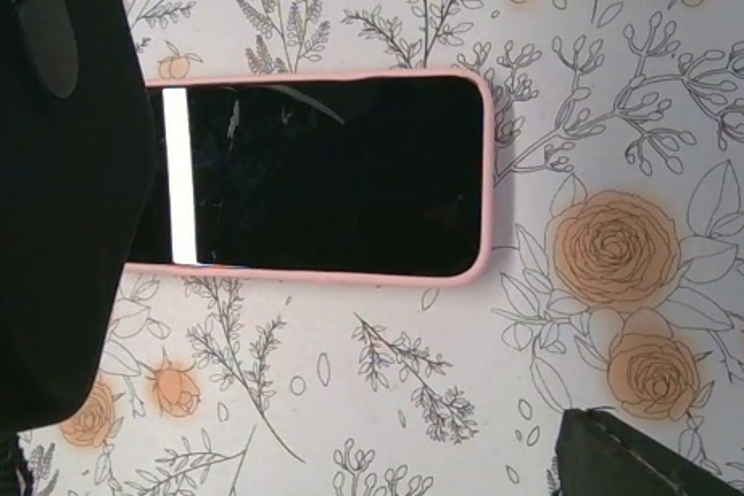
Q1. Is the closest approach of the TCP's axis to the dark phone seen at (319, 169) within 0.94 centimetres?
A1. No.

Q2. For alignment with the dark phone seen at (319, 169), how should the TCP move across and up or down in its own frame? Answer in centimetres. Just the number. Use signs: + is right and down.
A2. [0.7, 2.0]

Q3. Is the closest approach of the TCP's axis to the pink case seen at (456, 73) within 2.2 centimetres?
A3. No.

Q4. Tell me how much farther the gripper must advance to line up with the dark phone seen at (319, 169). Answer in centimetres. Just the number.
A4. 15.7

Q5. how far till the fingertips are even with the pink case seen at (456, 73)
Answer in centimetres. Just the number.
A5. 16.4

